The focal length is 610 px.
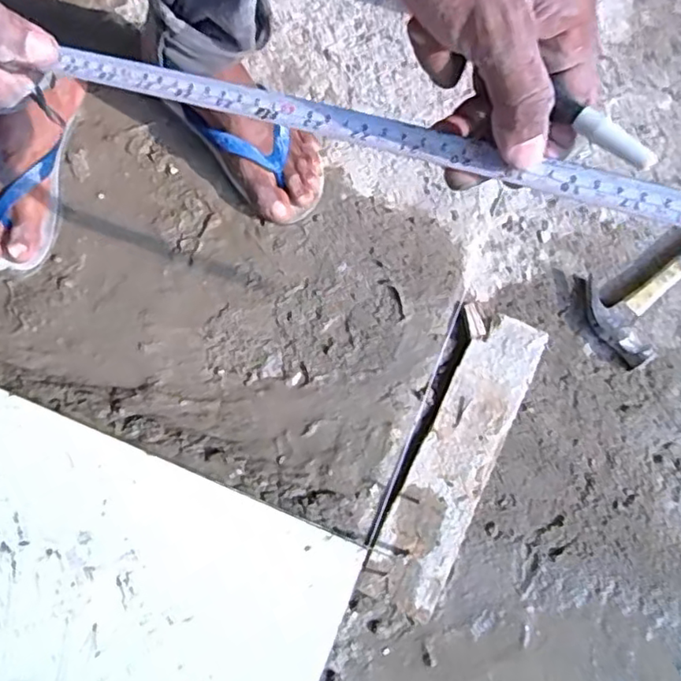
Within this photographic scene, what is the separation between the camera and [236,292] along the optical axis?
2.103 ft

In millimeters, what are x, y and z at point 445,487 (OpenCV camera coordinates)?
(100, 139, 576)

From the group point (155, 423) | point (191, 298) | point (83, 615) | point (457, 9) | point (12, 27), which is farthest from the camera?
point (191, 298)

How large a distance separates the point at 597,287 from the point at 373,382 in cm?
26.4

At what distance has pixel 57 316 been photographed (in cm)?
63.6

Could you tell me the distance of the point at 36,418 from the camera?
0.564 m

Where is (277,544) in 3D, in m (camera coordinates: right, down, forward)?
(-0.054, 0.176, 0.525)

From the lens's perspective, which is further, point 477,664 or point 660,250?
point 660,250

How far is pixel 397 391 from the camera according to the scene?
1.970 ft

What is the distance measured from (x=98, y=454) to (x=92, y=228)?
0.261 meters

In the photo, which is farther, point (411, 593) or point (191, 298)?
point (191, 298)

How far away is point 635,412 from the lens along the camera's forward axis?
0.609m

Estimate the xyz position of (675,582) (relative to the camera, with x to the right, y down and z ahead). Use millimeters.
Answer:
(310, 225, 563)

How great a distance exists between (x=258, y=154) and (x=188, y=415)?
10.95 inches

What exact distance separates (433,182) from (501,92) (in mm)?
430

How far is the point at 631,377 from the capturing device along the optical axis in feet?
2.033

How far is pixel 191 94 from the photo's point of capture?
32.3 cm

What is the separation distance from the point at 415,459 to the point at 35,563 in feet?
1.147

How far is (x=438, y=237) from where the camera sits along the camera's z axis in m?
0.645

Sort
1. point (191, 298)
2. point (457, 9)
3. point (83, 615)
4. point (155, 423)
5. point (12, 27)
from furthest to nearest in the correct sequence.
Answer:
point (191, 298) → point (155, 423) → point (83, 615) → point (12, 27) → point (457, 9)

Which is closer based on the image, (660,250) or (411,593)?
(411,593)

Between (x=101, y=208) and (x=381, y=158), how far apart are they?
31.7 centimetres

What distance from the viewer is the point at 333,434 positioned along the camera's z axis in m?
0.588
